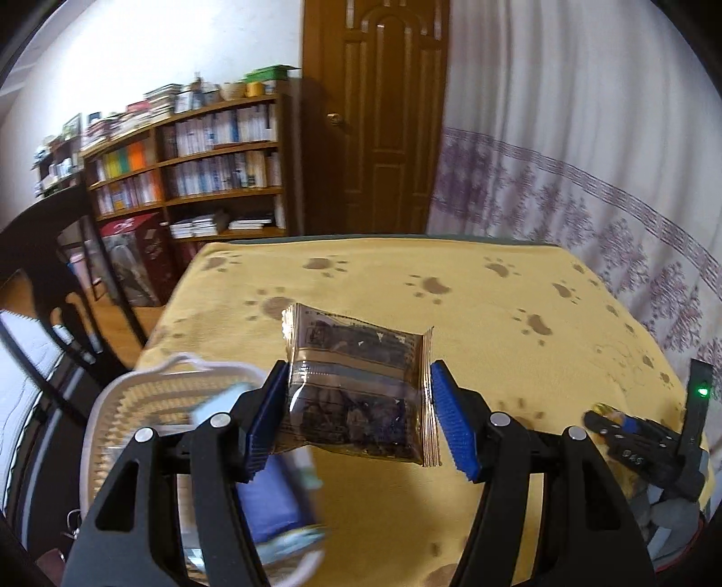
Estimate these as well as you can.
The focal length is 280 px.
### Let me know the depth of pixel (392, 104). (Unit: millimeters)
1290 millimeters

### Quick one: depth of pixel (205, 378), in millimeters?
181 millimeters

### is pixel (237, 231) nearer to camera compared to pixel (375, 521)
no

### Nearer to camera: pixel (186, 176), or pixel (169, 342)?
pixel (169, 342)

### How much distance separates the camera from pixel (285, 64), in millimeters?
1118 millimeters

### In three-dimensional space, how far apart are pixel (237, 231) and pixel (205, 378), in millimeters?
1556 millimeters

